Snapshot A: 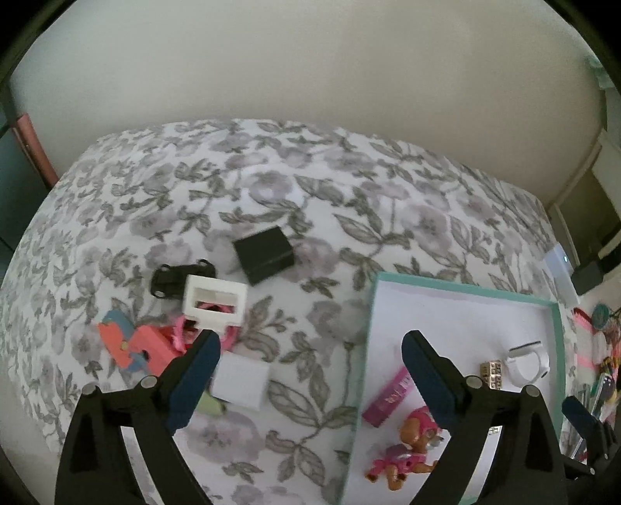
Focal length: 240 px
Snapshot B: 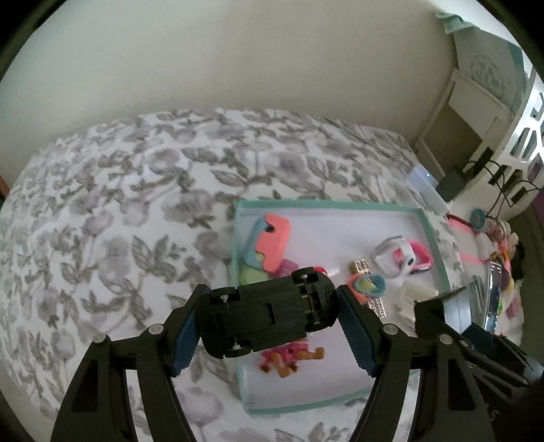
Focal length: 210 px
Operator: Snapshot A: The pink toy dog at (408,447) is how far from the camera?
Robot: 5.5 in
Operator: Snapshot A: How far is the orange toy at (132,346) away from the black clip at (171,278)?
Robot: 3.1 in
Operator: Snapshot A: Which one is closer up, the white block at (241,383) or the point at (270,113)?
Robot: the white block at (241,383)
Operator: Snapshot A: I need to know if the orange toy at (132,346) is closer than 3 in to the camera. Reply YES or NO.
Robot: NO
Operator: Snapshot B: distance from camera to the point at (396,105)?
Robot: 16.2 in
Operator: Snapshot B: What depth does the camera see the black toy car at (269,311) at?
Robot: 3.7 in
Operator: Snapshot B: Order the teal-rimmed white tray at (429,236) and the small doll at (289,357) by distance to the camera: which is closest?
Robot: the small doll
